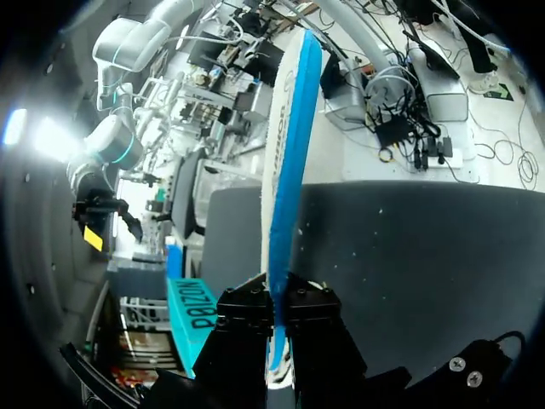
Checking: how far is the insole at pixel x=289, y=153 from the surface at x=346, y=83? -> 1.011 m or so.
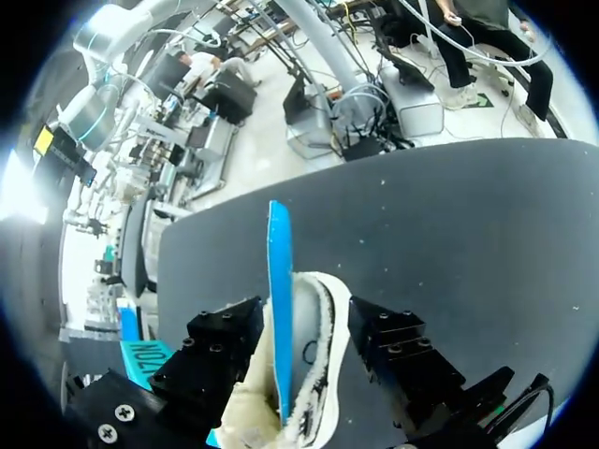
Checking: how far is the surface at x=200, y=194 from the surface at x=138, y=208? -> 0.786 m or so.
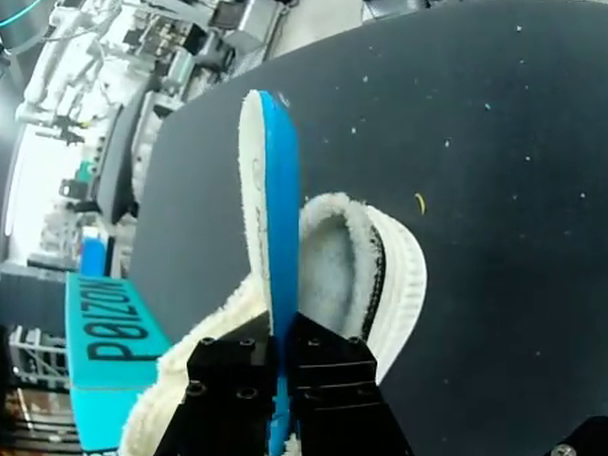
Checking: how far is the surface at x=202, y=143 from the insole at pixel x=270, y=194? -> 0.333 m or so.
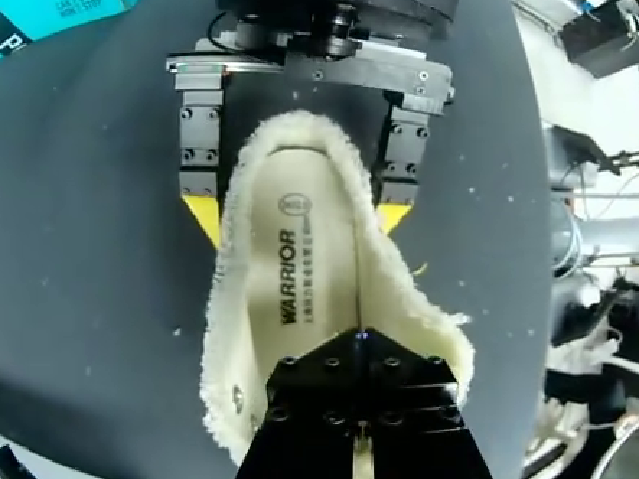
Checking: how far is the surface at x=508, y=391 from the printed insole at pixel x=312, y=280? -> 0.234 m or so.
